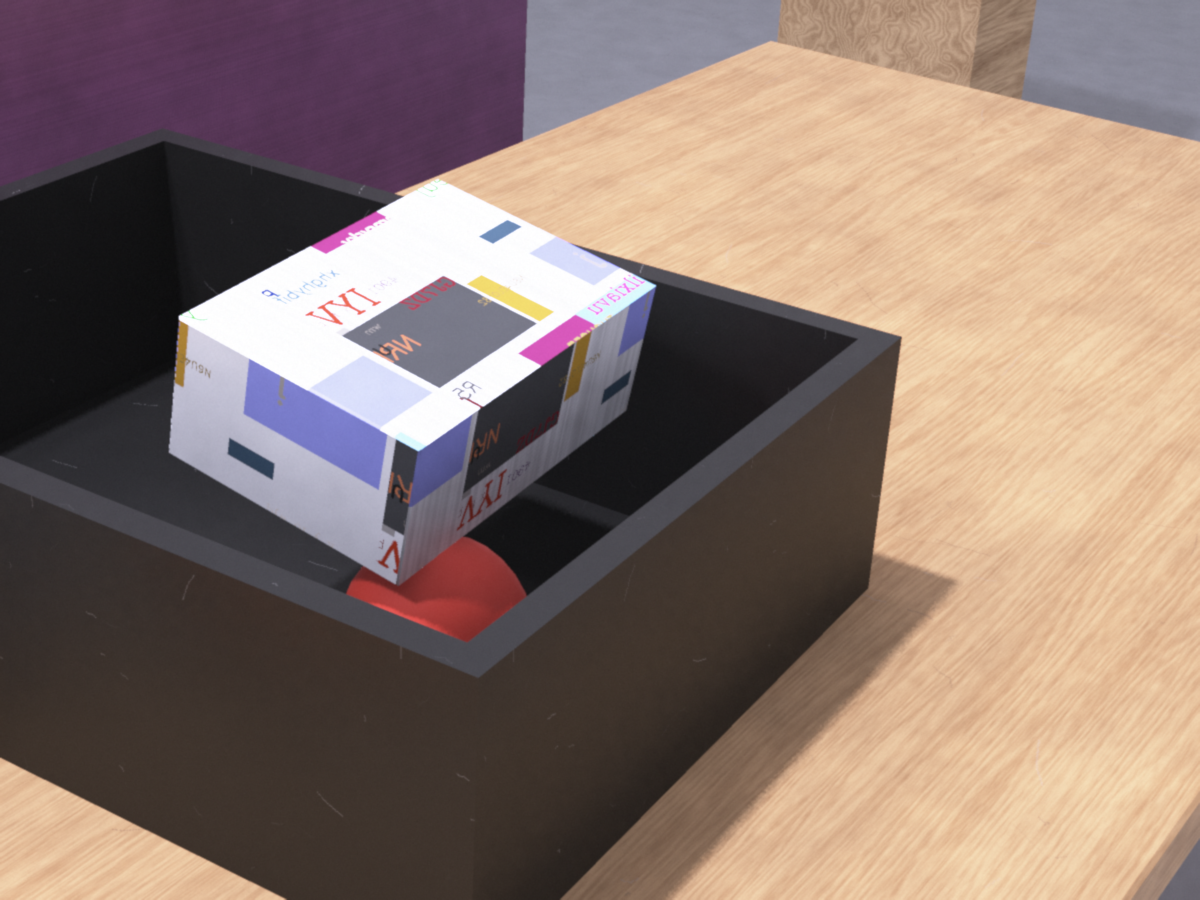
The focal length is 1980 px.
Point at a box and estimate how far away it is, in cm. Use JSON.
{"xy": [406, 374], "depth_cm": 70.1}
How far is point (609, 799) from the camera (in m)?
0.681
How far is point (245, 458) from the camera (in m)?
0.716
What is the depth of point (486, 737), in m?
0.588
